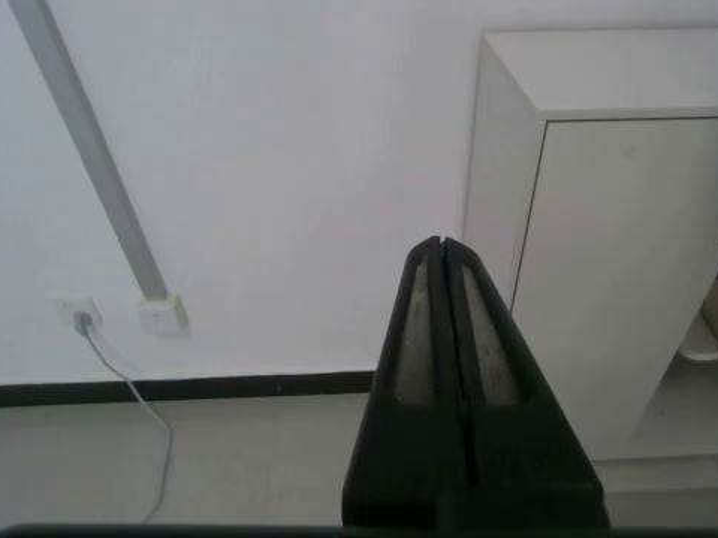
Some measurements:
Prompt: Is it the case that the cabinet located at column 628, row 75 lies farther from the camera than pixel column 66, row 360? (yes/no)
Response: No.

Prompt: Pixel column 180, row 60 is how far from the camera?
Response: Looks like 0.64m.

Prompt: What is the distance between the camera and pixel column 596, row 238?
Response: It's about 0.47m away.

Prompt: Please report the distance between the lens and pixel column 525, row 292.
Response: That's 0.50m.

